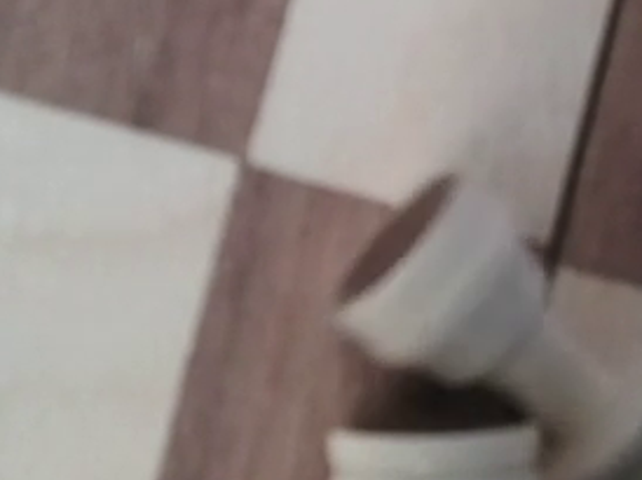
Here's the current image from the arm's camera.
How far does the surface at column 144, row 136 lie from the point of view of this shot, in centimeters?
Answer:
approx. 9.6 cm
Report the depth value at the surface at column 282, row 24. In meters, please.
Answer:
approx. 0.098 m
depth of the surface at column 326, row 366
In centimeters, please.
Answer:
approx. 10.0 cm
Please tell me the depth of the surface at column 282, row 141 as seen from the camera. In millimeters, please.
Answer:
approx. 98 mm
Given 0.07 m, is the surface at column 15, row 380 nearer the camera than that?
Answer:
no
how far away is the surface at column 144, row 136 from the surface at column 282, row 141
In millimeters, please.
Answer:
approx. 11 mm
